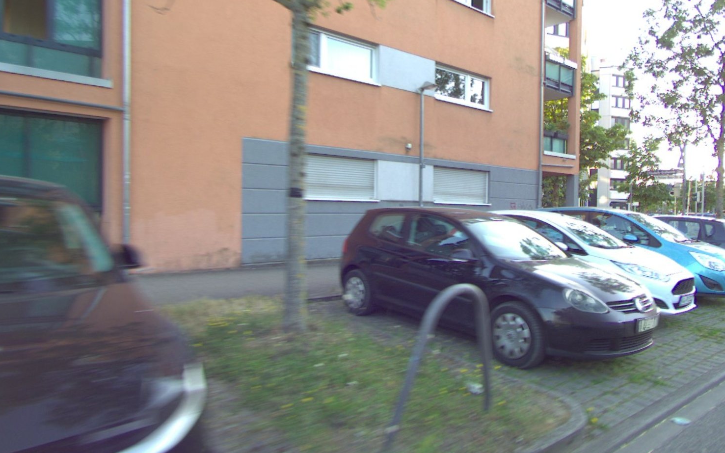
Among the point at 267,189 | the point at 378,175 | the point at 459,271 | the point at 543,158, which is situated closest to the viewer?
the point at 459,271

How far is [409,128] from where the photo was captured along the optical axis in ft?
41.9

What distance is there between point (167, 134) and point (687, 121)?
13773mm

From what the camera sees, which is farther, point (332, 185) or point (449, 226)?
point (332, 185)

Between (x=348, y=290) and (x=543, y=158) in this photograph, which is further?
(x=543, y=158)

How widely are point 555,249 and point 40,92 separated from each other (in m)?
8.07

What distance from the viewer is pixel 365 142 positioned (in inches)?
469

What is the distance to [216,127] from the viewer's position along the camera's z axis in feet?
31.8

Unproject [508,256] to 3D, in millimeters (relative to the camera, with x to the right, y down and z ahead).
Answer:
(1468, 295, 4848)

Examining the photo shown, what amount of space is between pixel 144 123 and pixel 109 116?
54 cm

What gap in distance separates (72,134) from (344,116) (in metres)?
5.53

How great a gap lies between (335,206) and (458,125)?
15.9 ft

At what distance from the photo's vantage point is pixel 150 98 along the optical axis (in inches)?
352

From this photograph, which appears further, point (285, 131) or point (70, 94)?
point (285, 131)

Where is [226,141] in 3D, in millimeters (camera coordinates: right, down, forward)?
(-2710, -1640, 9796)

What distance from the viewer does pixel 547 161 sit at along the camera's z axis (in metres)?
16.6

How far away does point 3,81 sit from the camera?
7.65 metres

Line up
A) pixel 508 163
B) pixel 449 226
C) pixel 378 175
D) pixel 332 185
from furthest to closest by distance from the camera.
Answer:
pixel 508 163 > pixel 378 175 > pixel 332 185 > pixel 449 226

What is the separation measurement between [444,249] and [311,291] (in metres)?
2.56

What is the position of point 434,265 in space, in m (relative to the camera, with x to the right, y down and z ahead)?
(0.82, 0.42, 5.51)

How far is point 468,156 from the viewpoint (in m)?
14.2

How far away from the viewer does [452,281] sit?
17.2ft

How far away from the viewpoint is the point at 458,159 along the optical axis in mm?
13924
